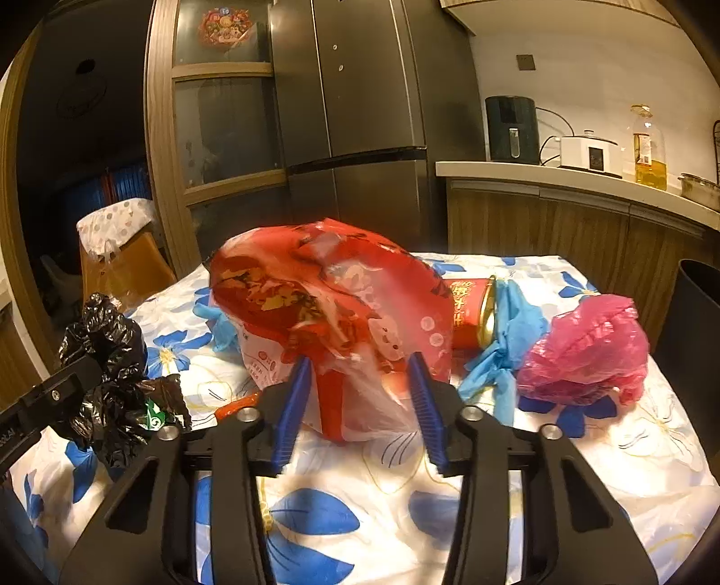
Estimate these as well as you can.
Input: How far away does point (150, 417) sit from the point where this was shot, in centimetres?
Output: I'd estimate 10.3 cm.
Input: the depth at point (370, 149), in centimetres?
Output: It's 83.2 cm away.
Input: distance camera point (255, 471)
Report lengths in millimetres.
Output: Maybe 62 mm.
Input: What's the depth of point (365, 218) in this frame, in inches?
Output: About 38.7 in from the camera.
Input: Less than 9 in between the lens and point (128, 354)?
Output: Yes
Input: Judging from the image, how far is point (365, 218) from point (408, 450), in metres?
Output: I'd say 0.916 m.
